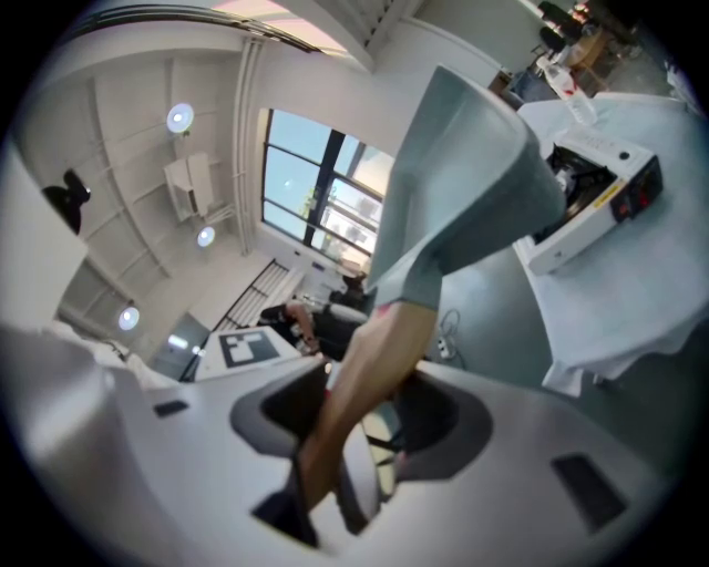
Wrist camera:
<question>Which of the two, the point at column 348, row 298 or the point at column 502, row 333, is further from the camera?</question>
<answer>The point at column 348, row 298.</answer>
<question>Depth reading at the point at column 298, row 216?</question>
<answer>Approx. 15.2 feet.</answer>
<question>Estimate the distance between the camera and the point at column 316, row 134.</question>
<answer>Approx. 9.6 feet.</answer>
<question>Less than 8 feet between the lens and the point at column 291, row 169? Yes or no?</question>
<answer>No.</answer>
